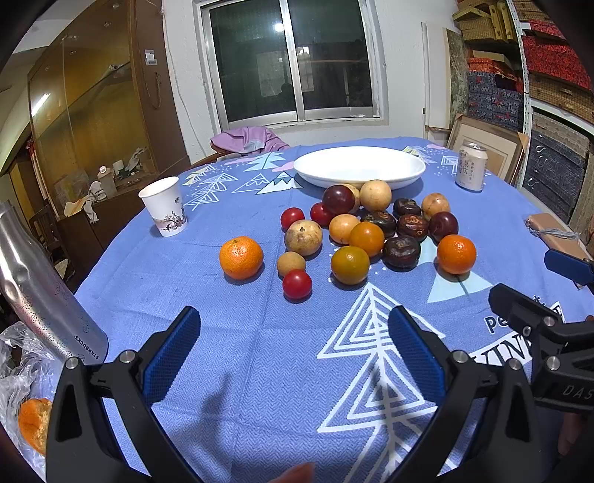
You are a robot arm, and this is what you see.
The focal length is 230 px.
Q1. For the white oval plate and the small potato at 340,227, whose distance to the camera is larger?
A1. the white oval plate

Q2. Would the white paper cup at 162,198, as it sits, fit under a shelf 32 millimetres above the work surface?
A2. no

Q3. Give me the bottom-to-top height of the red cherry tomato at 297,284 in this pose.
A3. 22 millimetres

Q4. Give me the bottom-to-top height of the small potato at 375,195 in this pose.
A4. 49 millimetres

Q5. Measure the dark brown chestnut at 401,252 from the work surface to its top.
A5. 22 millimetres

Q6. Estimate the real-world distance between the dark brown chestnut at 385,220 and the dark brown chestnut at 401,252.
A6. 59 millimetres

